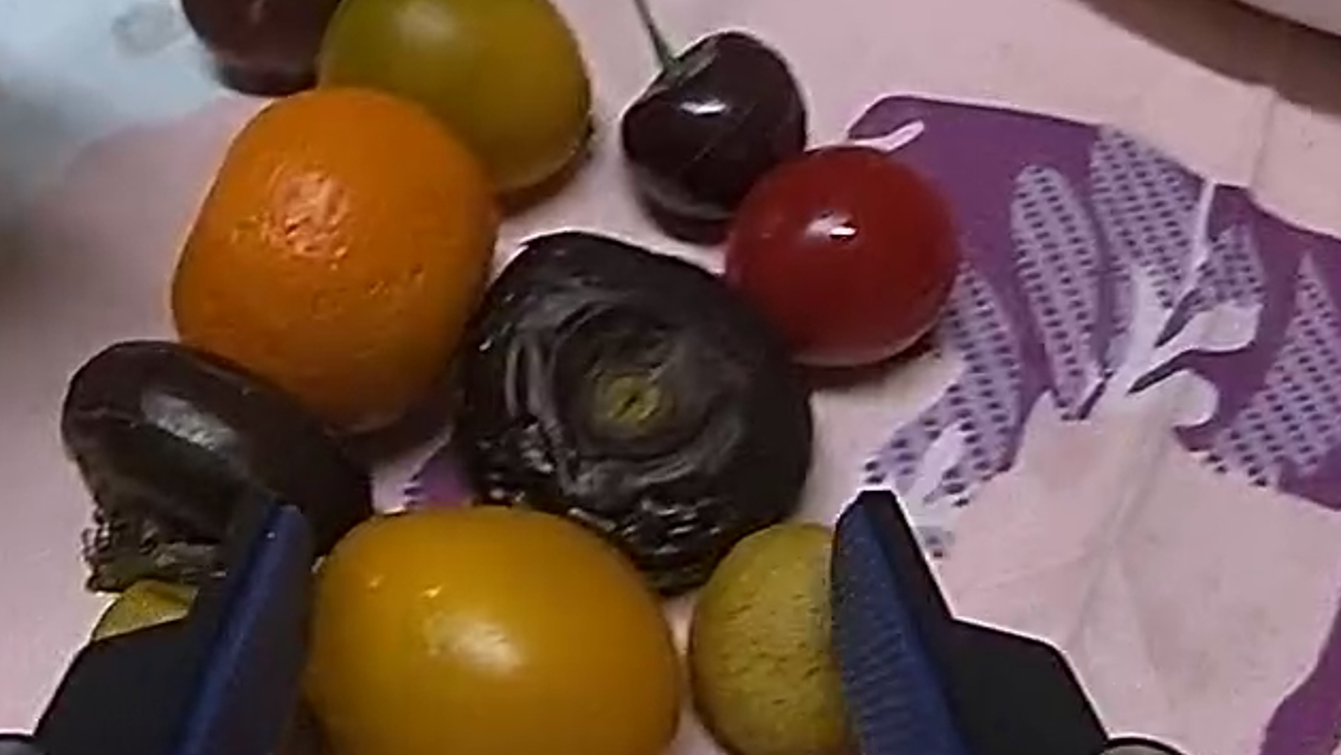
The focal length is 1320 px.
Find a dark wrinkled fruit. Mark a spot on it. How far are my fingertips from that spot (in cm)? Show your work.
Where the fingertips would meet: at (586, 555), depth ≈ 12.9 cm
Dark wrinkled fruit: at (634, 406), depth ≈ 15.5 cm
Forward = object depth − fingertip depth = 15.5 − 12.9 = 2.6 cm
Right of the fingertips ≈ 0.6 cm
Down from the fingertips ≈ -1.1 cm
Distance = √(forward² + right² + down²) = √(2.6² + 0.6² + (-1.1)²) = 2.9 cm
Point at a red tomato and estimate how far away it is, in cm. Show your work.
Pixel: (847, 250)
Edge pixels: (776, 169), (924, 340)
Apparent span = √((924 − 776)² + (340 − 169)²) = 226 px
Physical span ≈ 3.1 cm
Distance from the camera = focal length × physical span / apparent span = 1320 × 3.1 / 226 = 18.1 cm
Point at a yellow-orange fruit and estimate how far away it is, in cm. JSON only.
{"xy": [495, 677], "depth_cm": 12.1}
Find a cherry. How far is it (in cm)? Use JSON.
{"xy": [708, 118], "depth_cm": 18.7}
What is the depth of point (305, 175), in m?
0.156
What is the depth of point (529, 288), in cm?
16.2
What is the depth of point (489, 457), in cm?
15.4
